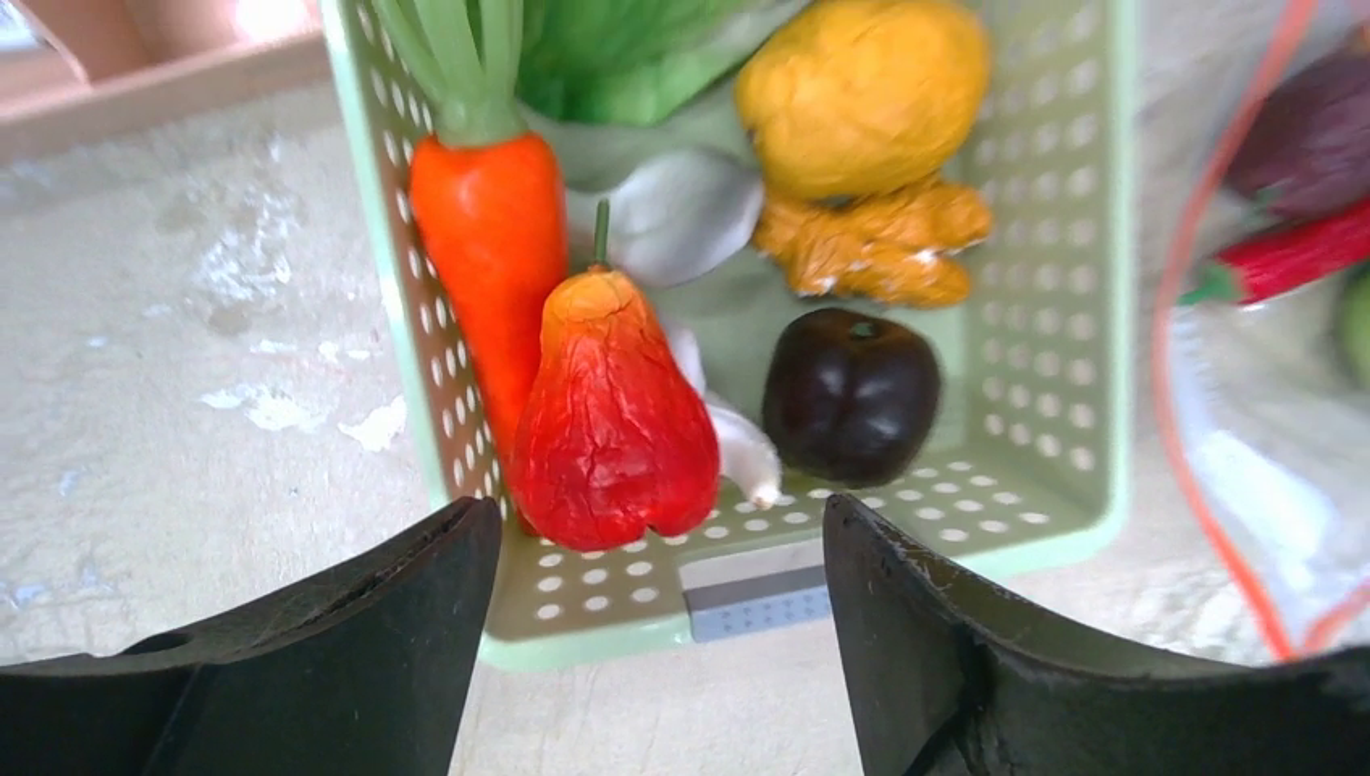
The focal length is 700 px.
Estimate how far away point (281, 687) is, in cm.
6.9
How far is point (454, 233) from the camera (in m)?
0.178
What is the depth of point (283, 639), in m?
0.073
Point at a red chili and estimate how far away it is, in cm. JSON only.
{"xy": [1296, 254], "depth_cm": 27.6}
